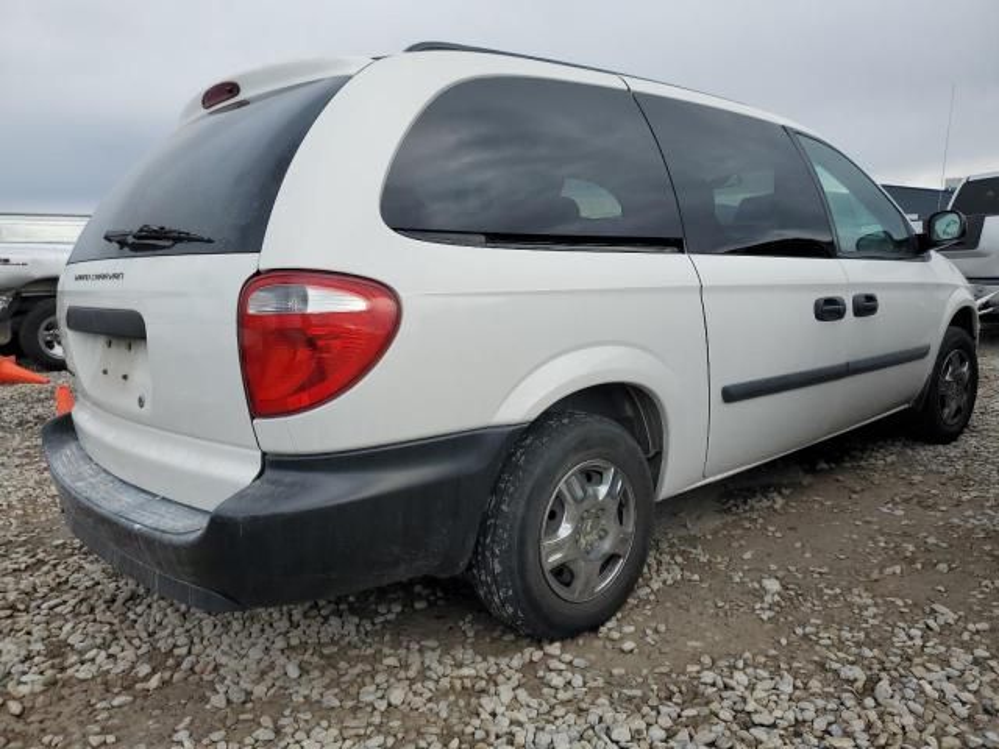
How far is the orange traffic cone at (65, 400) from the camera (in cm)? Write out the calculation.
Edges: (63, 384), (65, 414)
Actual size ~ 12.4 cm
Apparent size = sqrt((65 - 63)**2 + (414 - 384)**2) = 30 px
Focal length ~ 730 px
Distance = focal length * actual size / apparent size = 730 * 12.4 / 30 = 301.7 cm
